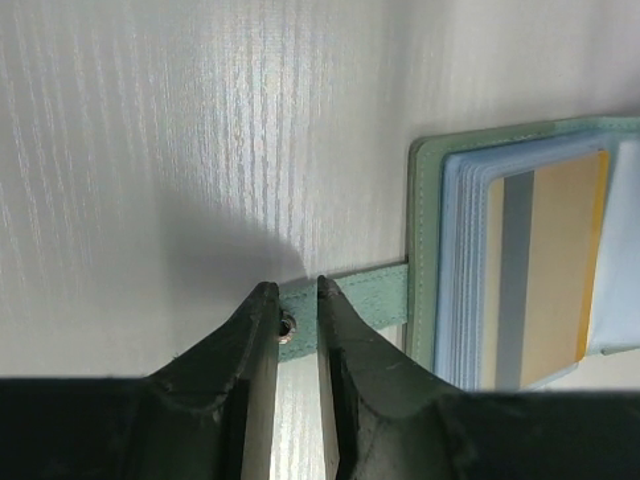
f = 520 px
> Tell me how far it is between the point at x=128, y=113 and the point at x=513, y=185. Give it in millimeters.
approx. 117mm
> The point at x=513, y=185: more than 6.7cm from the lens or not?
yes
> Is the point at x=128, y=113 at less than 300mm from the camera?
yes
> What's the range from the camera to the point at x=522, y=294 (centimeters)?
approx. 18.5cm
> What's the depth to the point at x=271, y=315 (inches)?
approx. 4.7in
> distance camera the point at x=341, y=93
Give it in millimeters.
approx. 142mm
